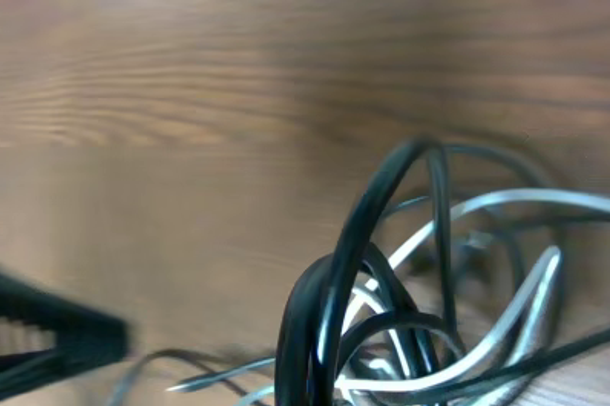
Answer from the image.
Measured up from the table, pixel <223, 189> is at 0 millimeters.
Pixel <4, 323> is 184 millimeters above the table.
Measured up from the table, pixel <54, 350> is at 170 millimeters.
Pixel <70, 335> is 169 millimeters above the table.
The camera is 251 millimeters above the table.
